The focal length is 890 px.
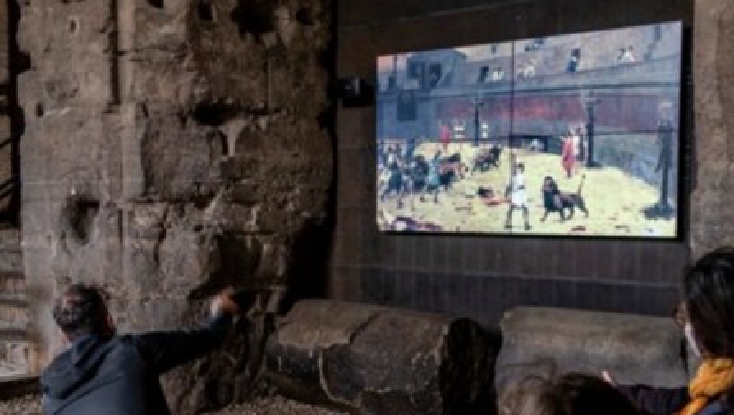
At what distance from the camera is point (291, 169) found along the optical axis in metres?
6.24

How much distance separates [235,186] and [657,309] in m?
2.80

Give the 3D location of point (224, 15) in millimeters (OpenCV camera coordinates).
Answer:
(-915, -1234, 5906)

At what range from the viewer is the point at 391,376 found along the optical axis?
5058 millimetres

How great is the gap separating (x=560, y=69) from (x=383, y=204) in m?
1.58

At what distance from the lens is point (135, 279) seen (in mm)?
5722

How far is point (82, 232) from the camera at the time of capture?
20.1ft

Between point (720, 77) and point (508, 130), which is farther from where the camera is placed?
point (508, 130)

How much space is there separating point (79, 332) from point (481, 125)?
3.17 meters

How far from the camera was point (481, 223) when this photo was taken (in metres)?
5.47

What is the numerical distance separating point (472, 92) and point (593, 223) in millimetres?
1157

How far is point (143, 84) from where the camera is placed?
569 centimetres

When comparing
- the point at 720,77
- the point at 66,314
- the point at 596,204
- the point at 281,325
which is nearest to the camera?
the point at 66,314

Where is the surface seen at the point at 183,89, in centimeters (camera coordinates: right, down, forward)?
(-115, -74, 573)

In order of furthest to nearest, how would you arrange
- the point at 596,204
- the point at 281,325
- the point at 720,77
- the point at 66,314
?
1. the point at 281,325
2. the point at 596,204
3. the point at 720,77
4. the point at 66,314

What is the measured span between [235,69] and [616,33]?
248 cm

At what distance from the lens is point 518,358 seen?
15.8 feet

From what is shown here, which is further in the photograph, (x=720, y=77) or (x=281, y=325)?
(x=281, y=325)

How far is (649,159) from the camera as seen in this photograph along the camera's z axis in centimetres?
468

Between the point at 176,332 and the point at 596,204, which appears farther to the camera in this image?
the point at 596,204

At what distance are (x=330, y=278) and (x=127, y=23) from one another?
221 centimetres

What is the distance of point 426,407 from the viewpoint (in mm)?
4916

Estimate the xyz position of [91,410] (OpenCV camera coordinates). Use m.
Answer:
(-0.83, 0.61, 2.71)
